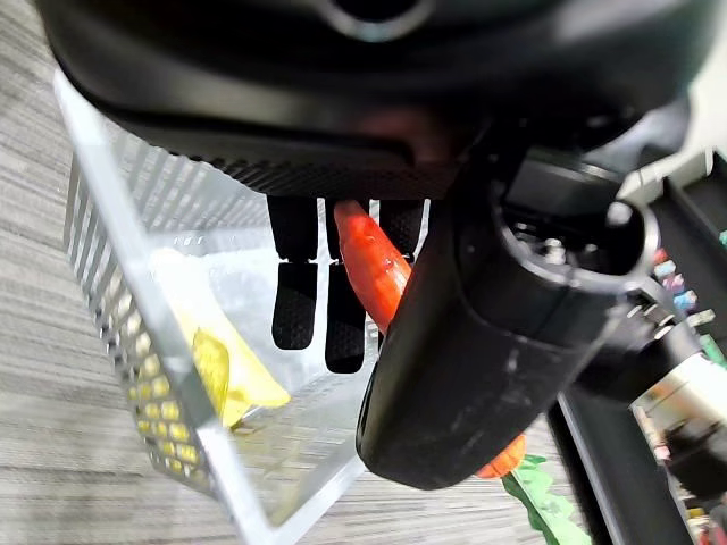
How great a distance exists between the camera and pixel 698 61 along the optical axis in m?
0.045

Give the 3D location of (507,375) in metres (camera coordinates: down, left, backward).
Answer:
(0.015, -0.021, -0.059)

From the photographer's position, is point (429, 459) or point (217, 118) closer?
point (217, 118)

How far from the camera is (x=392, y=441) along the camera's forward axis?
8.1 centimetres

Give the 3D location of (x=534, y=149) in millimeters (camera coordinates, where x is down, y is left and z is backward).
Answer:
(-21, -23, -53)

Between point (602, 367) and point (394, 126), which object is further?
point (602, 367)

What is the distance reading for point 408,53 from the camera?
44 millimetres

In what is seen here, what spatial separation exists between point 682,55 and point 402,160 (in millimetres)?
41

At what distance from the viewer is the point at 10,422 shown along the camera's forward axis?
469mm

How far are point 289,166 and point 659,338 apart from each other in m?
0.242

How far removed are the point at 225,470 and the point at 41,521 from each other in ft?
1.717

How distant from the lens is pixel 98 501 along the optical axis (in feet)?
1.655

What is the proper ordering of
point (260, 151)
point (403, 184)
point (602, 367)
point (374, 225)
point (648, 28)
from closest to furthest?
point (648, 28) < point (260, 151) < point (403, 184) < point (374, 225) < point (602, 367)

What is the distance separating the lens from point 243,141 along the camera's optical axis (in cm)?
6.1

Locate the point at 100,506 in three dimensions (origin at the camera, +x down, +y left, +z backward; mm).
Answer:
(323, 416, -503)

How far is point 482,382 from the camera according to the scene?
6.1 cm

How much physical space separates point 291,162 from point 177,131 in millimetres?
22

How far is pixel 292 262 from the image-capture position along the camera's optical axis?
0.158 m

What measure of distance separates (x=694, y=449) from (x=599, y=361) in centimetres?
6.6

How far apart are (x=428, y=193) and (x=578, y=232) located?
0.146 ft

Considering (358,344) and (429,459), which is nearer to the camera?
(429,459)

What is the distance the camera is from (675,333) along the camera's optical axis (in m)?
0.212

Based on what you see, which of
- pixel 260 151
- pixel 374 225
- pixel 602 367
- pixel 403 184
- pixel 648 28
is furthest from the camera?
pixel 602 367
